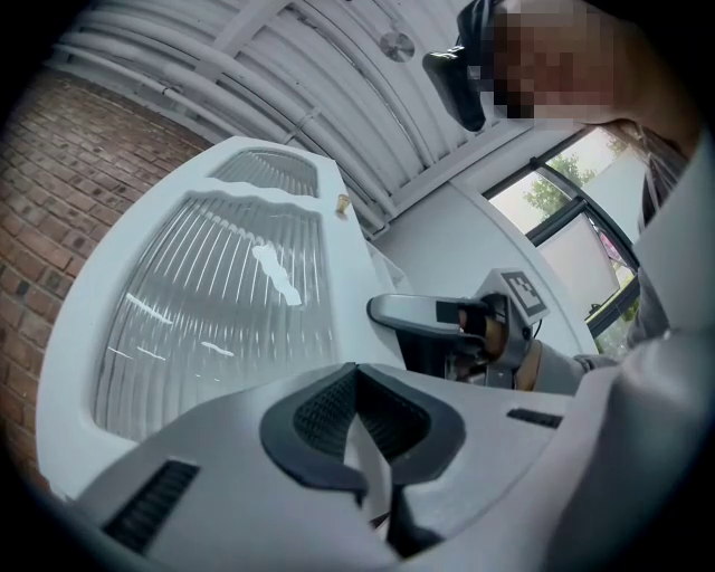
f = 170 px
the surface at <501, 334> depth from viewpoint - 12.1 cm
the surface at <438, 187> z distance from camera - 147.8 cm
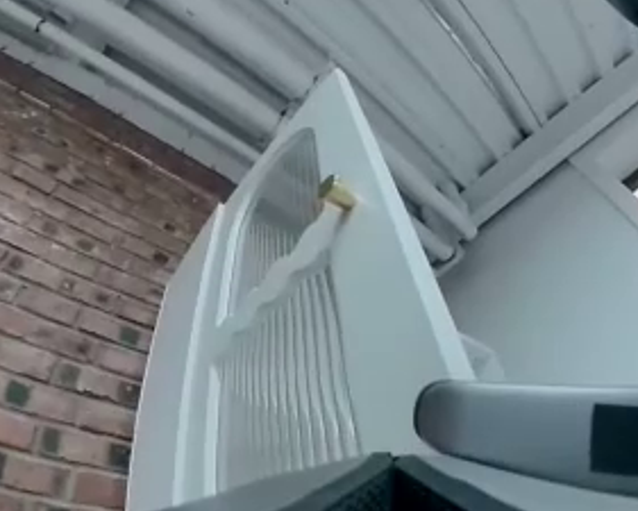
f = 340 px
the surface at <85, 153> depth from viewpoint - 90.3 cm
the surface at <559, 403> z distance from camera - 7.3 cm
